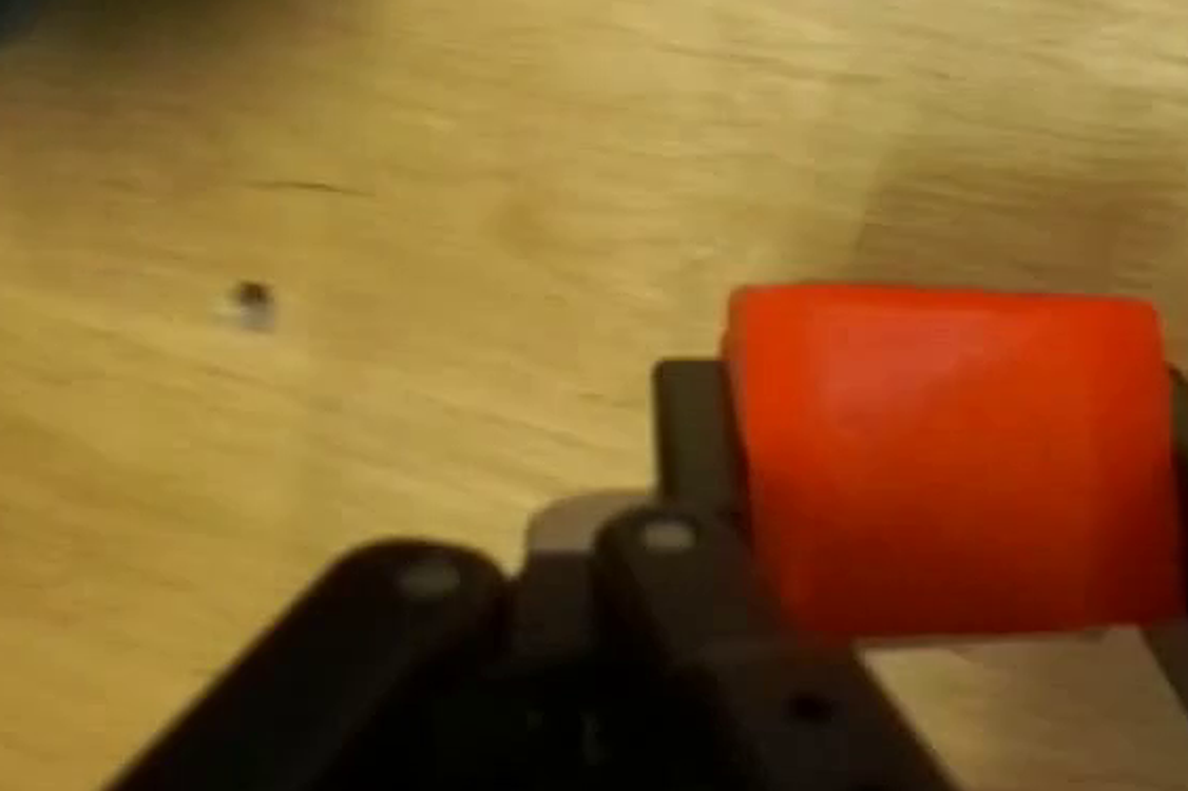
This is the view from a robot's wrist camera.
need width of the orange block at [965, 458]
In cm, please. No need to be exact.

About 4 cm.

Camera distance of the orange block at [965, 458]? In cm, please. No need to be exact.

About 15 cm.

